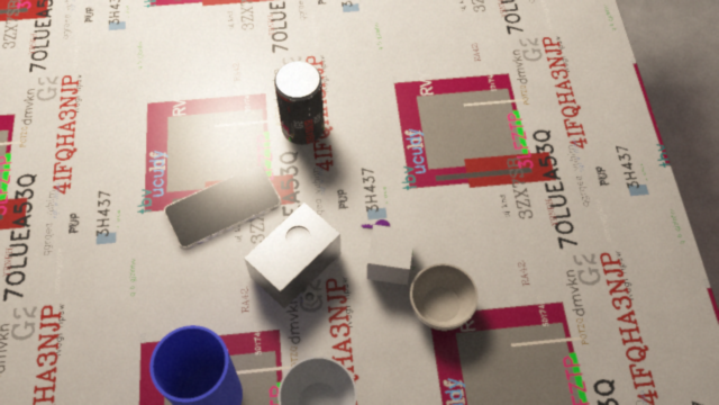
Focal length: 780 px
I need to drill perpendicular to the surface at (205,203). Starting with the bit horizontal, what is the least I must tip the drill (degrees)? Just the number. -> 90
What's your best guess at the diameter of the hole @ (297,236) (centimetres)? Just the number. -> 3.3
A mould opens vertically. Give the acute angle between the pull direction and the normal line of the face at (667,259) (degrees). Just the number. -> 0
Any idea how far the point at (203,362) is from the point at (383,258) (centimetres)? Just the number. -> 26.5
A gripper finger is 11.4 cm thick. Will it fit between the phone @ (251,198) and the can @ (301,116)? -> no
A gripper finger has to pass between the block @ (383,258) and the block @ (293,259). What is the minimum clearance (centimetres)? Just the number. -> 4.0
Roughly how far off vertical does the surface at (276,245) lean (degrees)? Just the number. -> 90
